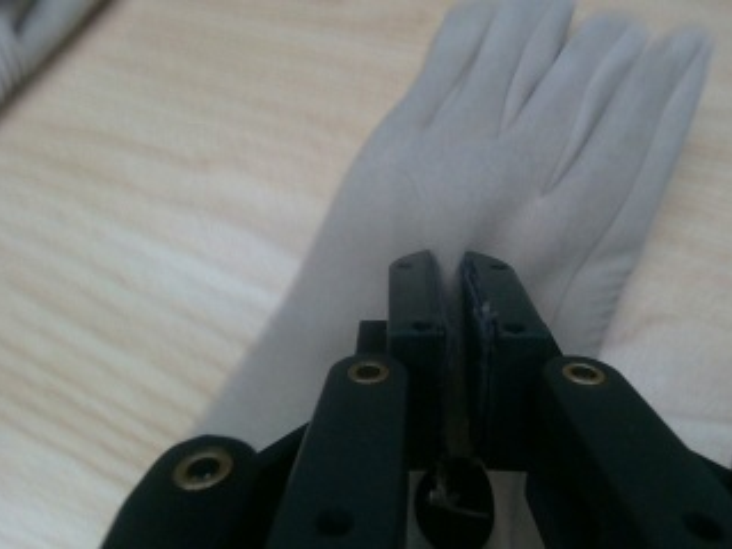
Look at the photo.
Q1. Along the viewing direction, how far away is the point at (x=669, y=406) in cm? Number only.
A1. 11.0

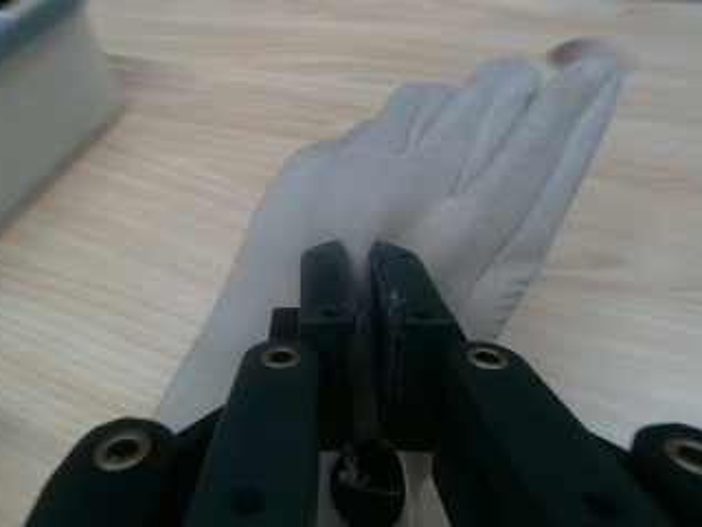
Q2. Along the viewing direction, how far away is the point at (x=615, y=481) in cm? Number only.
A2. 5.1

